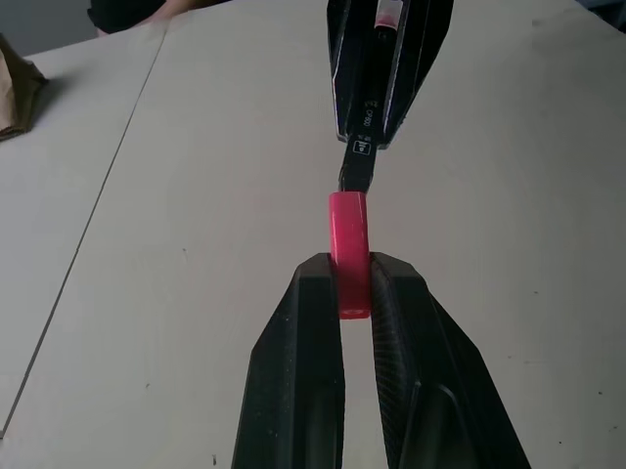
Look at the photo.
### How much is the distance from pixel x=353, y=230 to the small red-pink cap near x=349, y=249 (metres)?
0.005 m

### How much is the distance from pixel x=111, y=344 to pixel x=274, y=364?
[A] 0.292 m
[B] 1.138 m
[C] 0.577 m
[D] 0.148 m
[D] 0.148 m

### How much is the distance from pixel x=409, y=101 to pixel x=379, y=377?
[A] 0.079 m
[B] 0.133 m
[A] 0.079 m

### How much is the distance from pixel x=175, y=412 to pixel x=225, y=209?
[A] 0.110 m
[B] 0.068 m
[A] 0.110 m

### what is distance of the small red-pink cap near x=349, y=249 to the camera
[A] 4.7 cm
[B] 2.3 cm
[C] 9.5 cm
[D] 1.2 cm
[C] 9.5 cm

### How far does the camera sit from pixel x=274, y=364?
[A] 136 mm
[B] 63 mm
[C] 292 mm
[B] 63 mm

